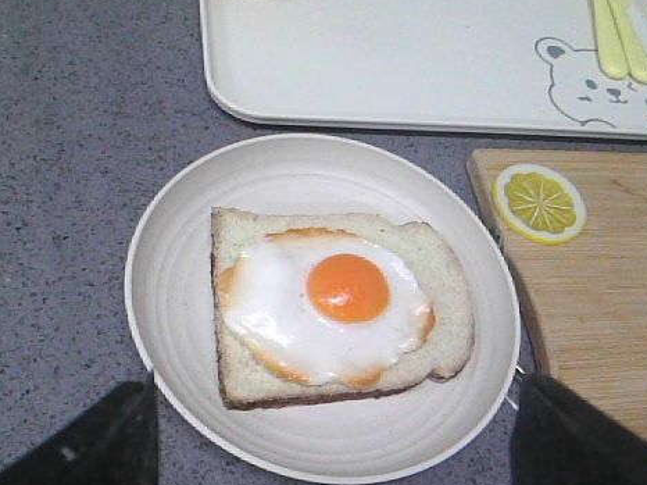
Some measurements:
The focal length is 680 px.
Width across the bread at (250, 387), please. Measure in meters.
Answer: Approximately 0.134 metres.
Measure the plate at (351, 442) to the bread at (250, 387), straight line. Measure in meters.
Answer: Approximately 0.054 metres.
Do you know how wide the plate at (351, 442) is in meters?
Answer: Approximately 0.195 metres.
For this image, determine the depth of the plate at (351, 442). Measure in meters.
Answer: Approximately 0.316 metres.
